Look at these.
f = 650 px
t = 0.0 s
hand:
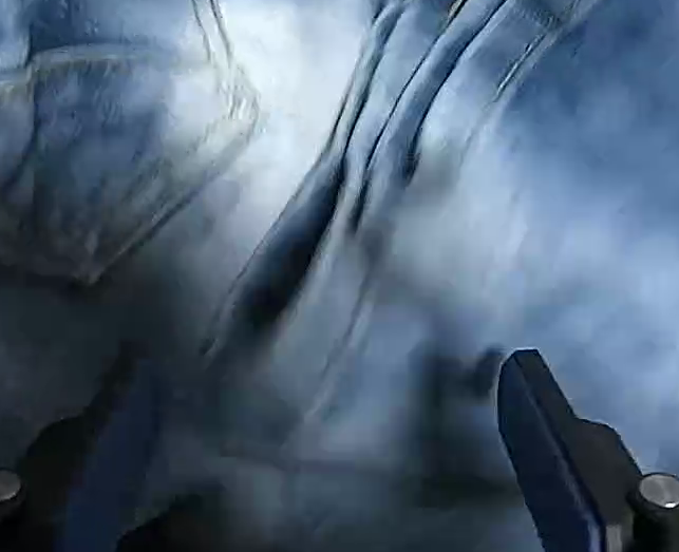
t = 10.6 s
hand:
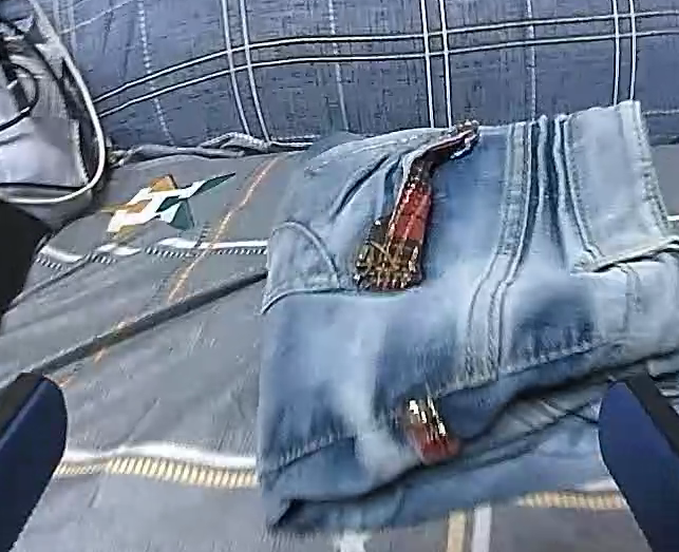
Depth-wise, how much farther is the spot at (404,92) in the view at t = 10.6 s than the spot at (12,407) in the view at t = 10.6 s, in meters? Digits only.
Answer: 0.386
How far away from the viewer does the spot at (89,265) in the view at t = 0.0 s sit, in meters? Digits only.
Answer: 0.114
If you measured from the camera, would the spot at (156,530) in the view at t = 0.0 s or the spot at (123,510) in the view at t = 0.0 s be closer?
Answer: spot at (123,510) in the view at t = 0.0 s
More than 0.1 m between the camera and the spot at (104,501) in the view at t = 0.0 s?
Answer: no
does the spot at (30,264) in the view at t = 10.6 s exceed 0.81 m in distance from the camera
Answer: no
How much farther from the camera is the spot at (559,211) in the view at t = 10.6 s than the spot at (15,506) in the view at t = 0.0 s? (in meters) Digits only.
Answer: 0.211
